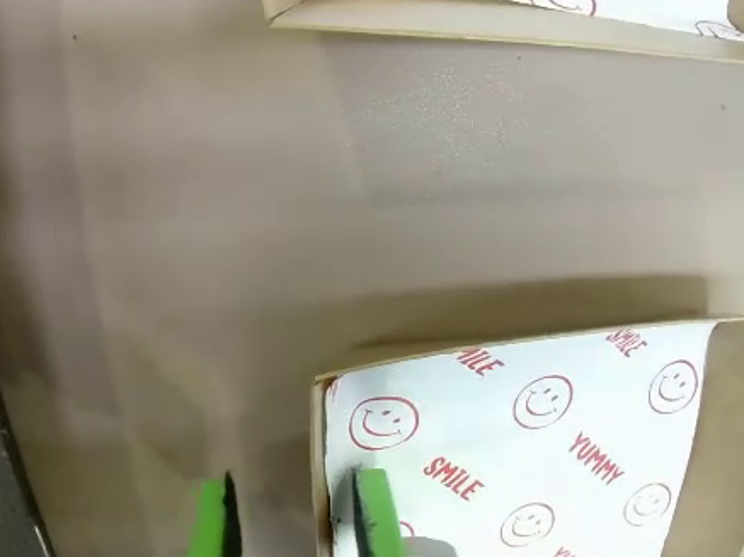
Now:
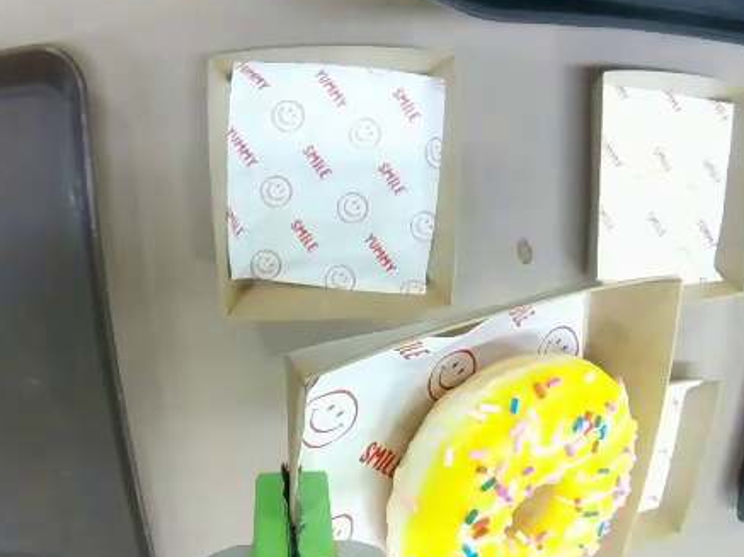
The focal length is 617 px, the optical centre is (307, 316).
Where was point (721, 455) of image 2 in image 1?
out of view
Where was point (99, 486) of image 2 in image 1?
out of view
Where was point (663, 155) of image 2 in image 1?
out of view
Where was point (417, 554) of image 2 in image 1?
out of view
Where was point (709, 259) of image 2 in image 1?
out of view
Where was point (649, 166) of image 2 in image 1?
out of view
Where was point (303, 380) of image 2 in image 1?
moved
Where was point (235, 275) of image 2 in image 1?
out of view
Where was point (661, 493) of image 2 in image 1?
out of view
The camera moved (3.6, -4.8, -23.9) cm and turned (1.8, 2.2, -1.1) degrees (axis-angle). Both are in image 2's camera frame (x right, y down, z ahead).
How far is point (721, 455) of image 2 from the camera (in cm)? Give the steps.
Same point in image 1: out of view, so can't triangulate
Depth by eye ~ 44.5 cm
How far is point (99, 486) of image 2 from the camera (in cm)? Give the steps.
Same point in image 1: out of view, so can't triangulate
Depth by eye ~ 40.4 cm
